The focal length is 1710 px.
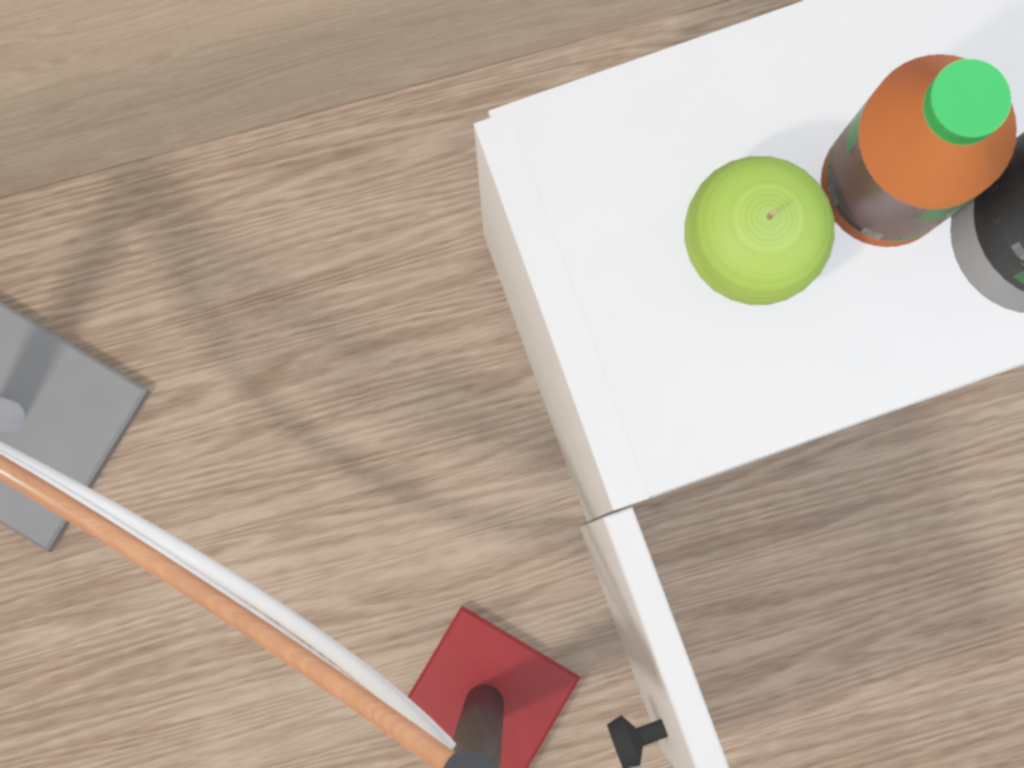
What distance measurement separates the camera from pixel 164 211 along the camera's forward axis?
1058 millimetres

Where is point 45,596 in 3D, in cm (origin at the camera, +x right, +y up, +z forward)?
(-28.2, -12.9, 103.4)

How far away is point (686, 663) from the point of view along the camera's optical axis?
762 mm

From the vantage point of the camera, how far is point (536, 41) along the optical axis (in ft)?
5.63

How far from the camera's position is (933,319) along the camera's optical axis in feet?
2.55

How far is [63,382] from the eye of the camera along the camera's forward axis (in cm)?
103.2

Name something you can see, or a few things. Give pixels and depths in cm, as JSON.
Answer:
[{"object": "bottle", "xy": [920, 149], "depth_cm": 66.2}]

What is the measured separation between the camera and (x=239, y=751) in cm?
102.5

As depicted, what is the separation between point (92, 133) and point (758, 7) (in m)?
0.86

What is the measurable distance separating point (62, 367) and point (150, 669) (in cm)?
19.0

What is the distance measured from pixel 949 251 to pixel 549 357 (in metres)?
0.20

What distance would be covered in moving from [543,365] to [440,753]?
287mm

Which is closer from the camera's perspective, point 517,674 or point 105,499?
point 105,499

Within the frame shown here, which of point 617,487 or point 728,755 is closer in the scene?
point 617,487

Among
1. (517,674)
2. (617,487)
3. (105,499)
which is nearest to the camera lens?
(617,487)

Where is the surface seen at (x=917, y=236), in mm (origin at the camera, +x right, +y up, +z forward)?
(181, 66, 761)

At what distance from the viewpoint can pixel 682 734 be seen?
0.76m

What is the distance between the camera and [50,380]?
1.03m
